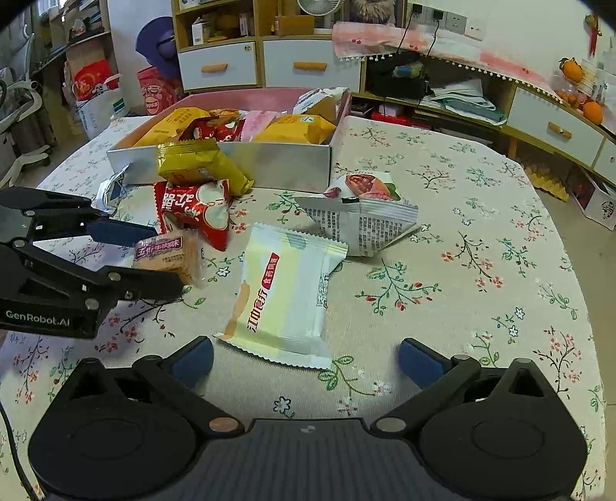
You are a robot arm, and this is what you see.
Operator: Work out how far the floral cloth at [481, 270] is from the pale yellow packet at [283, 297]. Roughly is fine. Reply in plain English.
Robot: A string stretched from the floral cloth at [481, 270] to the pale yellow packet at [283, 297] would measure 15 cm.
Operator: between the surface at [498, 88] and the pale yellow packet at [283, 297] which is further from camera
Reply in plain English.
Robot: In terms of distance to the camera, between the surface at [498, 88] and the pale yellow packet at [283, 297] the larger belongs to the surface at [498, 88].
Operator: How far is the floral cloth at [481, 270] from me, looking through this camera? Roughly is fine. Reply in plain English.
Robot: The depth at the floral cloth at [481, 270] is 19 cm.
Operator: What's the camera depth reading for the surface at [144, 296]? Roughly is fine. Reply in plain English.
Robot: Seen from the camera, the surface at [144, 296] lies at a depth of 14 cm.
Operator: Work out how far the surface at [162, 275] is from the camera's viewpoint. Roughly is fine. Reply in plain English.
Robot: From the viewpoint of this photo, the surface at [162, 275] is 15 cm away.
